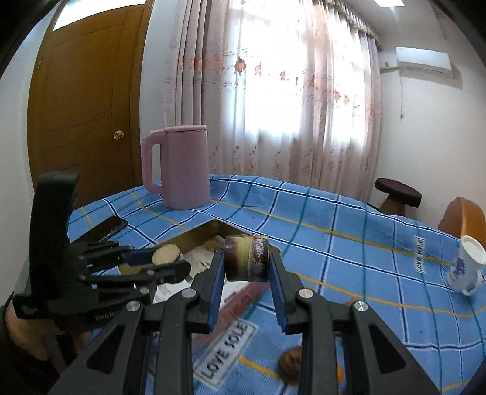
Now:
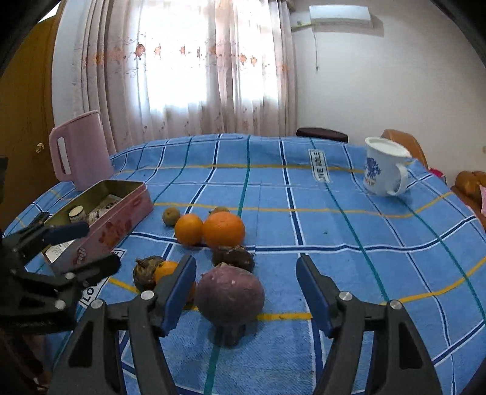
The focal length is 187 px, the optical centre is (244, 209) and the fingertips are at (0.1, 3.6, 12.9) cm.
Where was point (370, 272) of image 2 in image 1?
[439, 369]
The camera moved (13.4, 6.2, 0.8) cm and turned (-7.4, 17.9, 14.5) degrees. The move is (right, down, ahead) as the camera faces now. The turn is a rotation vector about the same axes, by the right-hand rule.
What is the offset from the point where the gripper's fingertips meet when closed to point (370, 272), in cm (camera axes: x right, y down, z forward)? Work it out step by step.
Same point in image 1: (439, 369)
Lens distortion: too large to triangulate
Depth by eye ≈ 15.1 cm
Right of the camera ≈ 12.8 cm
Down from the camera ≈ 6.5 cm
Offset = (right, down, depth) - fingertips = (12.8, 6.5, 15.1) - (0.1, 3.6, 12.9) = (12.7, 2.9, 2.2) cm
If I closed now, would that point be between the fingertips? no
